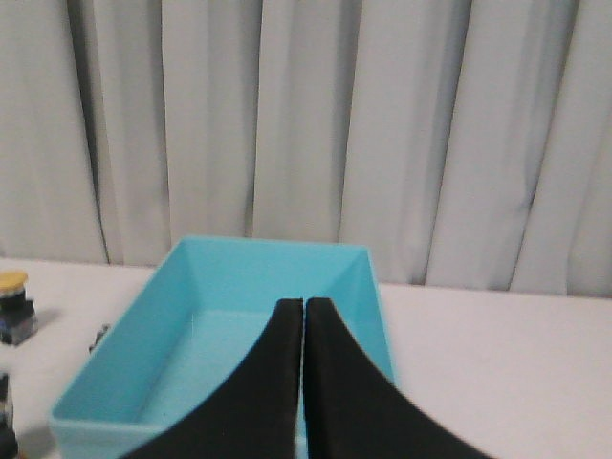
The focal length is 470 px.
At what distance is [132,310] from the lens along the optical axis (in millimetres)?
425

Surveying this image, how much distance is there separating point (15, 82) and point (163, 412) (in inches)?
18.52

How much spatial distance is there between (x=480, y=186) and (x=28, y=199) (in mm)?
648

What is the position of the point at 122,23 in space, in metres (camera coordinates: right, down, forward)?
(-0.229, -0.241, 0.580)

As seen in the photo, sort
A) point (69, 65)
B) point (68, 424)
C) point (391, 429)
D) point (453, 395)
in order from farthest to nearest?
point (69, 65) → point (453, 395) → point (68, 424) → point (391, 429)

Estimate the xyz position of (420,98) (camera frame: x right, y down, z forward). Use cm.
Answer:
(13.8, -15.2, 58.7)

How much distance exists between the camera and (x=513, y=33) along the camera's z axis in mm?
549

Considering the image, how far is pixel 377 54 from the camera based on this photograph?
0.564 metres

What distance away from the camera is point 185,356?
1.698ft

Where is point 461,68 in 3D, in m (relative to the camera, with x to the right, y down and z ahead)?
(0.185, -0.184, 0.573)

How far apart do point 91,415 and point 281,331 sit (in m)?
0.330

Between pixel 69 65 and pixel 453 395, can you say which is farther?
pixel 69 65

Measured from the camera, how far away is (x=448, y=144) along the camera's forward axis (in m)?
0.611

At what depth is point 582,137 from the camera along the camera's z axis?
1.930ft

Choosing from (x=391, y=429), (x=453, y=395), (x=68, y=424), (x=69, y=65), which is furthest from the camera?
(x=69, y=65)

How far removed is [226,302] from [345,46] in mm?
353

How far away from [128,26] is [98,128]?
150 mm

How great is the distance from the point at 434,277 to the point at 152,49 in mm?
495

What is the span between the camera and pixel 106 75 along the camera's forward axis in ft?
1.979

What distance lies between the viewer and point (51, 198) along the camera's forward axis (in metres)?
0.685

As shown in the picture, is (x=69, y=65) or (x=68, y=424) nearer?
(x=68, y=424)

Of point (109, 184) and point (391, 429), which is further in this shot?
point (109, 184)

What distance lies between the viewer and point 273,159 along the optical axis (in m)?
0.625
